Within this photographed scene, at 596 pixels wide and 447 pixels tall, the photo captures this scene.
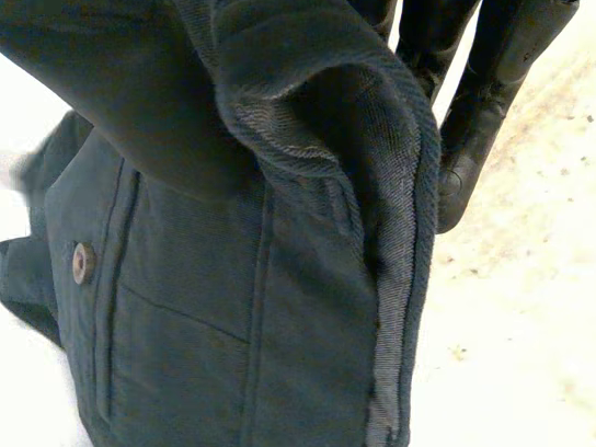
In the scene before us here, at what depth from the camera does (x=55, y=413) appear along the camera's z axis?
381 millimetres

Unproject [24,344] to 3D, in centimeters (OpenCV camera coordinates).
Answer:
(-25.5, 11.3, 40.3)

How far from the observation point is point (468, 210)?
25.89 inches

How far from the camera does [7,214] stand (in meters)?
0.47

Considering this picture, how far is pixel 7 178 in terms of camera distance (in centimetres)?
50.3

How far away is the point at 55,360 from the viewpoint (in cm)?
41.0

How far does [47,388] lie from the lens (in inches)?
15.40

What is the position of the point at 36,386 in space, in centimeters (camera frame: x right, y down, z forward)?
(-23.4, 14.6, 38.7)

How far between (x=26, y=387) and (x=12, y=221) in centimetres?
18.8

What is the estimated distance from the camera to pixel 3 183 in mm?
495

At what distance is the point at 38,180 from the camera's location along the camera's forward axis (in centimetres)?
51.1

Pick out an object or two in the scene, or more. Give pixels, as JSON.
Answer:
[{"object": "shorts", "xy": [231, 291]}, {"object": "button", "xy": [83, 263]}]
